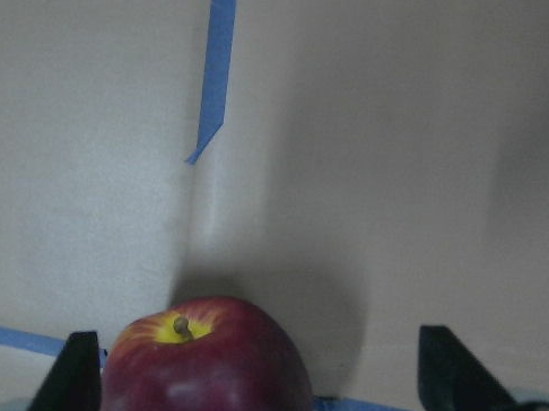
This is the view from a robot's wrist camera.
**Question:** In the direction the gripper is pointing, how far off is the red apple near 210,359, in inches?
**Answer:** About 0.6 inches along the axis.

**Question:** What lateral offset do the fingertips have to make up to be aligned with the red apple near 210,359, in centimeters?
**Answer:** 1.4 centimeters to the left to line up with the red apple near 210,359.

